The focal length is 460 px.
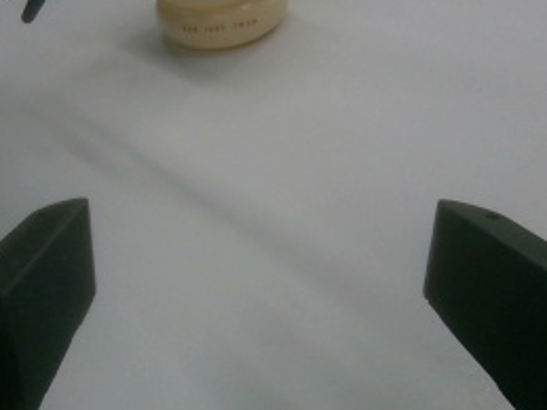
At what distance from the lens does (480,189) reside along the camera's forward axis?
0.236m

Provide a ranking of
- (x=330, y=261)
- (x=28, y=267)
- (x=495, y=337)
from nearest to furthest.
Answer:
(x=28, y=267) → (x=495, y=337) → (x=330, y=261)

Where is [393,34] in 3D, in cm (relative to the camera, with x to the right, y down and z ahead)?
(8.4, -12.1, 33.3)

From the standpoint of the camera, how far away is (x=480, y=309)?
3.56 inches

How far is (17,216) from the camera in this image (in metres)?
0.240

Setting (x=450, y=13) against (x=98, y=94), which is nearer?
(x=98, y=94)

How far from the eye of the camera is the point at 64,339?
79mm

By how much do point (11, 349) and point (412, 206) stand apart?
200 millimetres

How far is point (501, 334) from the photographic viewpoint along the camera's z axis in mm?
86

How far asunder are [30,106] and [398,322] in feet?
0.910

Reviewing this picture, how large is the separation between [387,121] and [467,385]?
0.149 metres

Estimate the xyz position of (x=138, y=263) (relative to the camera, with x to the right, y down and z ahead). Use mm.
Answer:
(-66, 28, 217)

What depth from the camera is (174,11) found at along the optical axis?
0.316 metres

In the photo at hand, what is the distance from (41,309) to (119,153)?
0.213 metres

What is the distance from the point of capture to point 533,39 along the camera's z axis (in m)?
0.316

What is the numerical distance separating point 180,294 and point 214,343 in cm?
2.9

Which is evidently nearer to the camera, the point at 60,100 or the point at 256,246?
the point at 256,246

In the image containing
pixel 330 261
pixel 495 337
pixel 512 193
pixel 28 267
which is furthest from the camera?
pixel 512 193

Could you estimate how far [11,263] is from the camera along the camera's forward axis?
0.067 metres

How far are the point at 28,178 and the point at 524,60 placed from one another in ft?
1.029

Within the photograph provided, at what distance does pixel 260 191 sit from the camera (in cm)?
24.3

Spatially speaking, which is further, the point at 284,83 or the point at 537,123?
the point at 284,83

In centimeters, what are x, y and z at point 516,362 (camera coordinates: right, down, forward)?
(4.0, 2.6, 8.3)
